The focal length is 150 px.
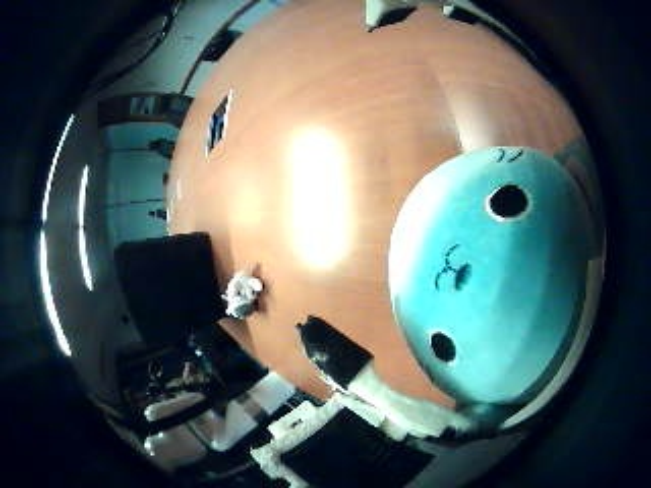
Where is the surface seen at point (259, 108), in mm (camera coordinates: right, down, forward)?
(-111, -226, 200)

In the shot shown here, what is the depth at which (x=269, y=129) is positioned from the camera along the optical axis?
0.622 feet

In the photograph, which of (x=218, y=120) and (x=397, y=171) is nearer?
(x=397, y=171)

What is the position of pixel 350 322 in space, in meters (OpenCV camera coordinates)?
(0.031, 0.094, 0.160)

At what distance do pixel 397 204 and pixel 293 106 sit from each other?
0.602 feet

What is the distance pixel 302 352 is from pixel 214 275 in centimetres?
34.2

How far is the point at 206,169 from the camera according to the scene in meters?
0.355

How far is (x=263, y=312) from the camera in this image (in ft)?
0.858

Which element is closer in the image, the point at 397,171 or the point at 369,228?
the point at 397,171

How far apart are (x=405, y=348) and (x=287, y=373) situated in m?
0.289

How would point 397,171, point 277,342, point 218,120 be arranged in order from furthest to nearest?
point 218,120
point 277,342
point 397,171

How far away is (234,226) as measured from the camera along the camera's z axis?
0.896 ft

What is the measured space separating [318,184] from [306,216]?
39 mm

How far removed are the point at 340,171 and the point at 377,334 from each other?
0.173m

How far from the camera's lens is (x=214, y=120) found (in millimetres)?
320

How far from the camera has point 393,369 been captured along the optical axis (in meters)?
0.136

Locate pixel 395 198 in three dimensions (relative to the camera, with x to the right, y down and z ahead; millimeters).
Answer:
(60, -34, 119)

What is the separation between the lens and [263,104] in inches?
7.61

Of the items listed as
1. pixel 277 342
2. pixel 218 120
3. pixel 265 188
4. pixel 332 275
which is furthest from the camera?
pixel 218 120

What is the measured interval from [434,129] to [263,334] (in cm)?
41.7

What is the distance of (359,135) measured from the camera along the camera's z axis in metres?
0.125

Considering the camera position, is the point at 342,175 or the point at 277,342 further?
the point at 277,342

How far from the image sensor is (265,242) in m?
0.222
